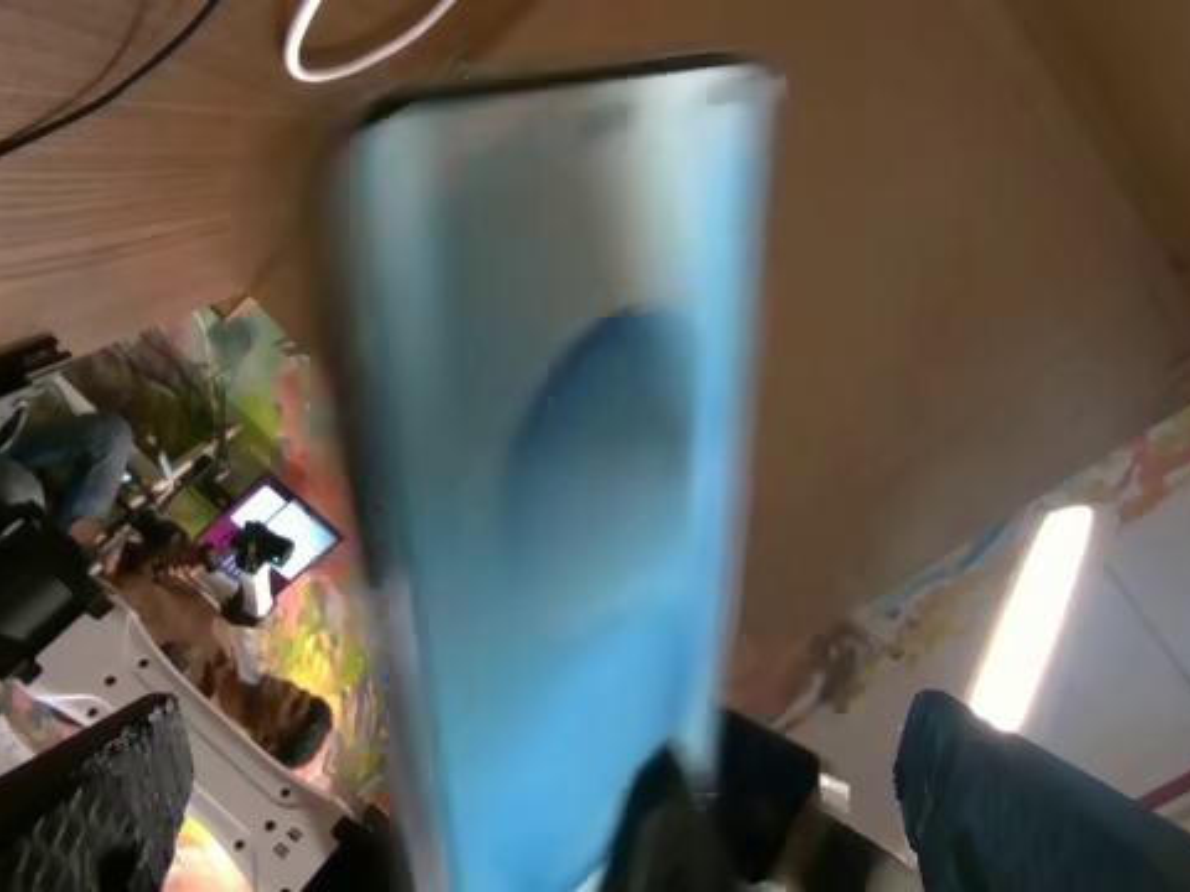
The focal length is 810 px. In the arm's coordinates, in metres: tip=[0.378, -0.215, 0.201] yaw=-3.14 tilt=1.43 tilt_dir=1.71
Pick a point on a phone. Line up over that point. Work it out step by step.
Phone: at (549, 447)
Going straight down, the gripper lands at: (402, 601)
Error right in the picture ≈ 0.022 m
Error up in the picture ≈ -0.016 m (as if seen from straight overhead; perspective puts the point's pixel above the landing spot)
Picture right, in the arm's axes = (cos(yaw), sin(yaw)) = (cos(-3.14), sin(-3.14)) = (-1.000, -0.002)
Picture up, in the arm's axes = (-sin(yaw), cos(yaw)) = (0.002, -1.000)
Move = error right × picture right + error up × picture up = 0.022 × (-1.000, -0.002) + (-0.016) × (0.002, -1.000) = (-0.022, 0.016) m
New position = tip + move = (0.378, -0.215) + (-0.022, 0.016) = (0.356, -0.199) m
Distance to move = √((-0.022)² + 0.016²) = 0.027 m
Lined up before the move (within 0.02 m)? 0.027 ≥ 0.02, so no
